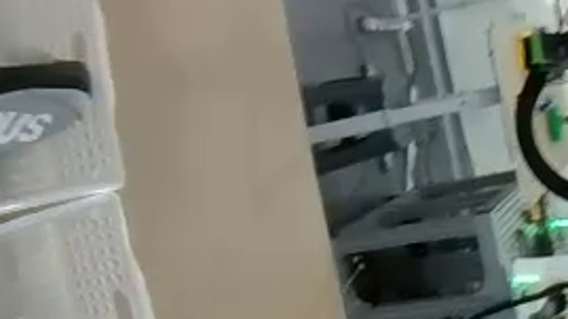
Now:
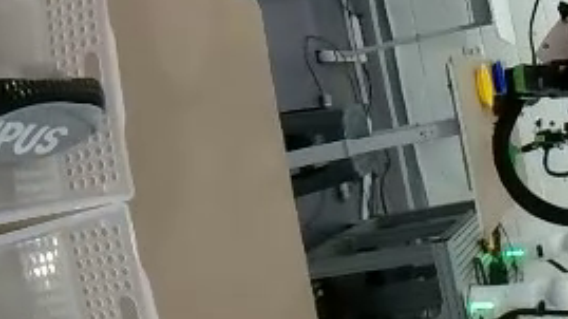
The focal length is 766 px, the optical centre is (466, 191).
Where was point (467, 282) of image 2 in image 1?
[510, 254]
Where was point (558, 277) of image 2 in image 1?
out of view
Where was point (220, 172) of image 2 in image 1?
[233, 151]
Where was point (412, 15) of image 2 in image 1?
out of view
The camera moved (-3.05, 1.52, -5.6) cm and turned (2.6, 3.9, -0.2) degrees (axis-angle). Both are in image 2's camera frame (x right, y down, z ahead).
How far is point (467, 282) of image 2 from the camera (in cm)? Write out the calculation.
In image 1: (510, 254)
Lens distortion: small
Without the rotation = (510, 254) rotated by (-2.6, -3.9, 0.2) degrees = (458, 289)
Disparity in x = 458 - 467 = -9 px, too small to triangulate
Depth ~ 260.1 cm
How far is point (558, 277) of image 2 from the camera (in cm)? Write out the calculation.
In image 1: out of view, so can't triangulate
Depth ~ 303.0 cm
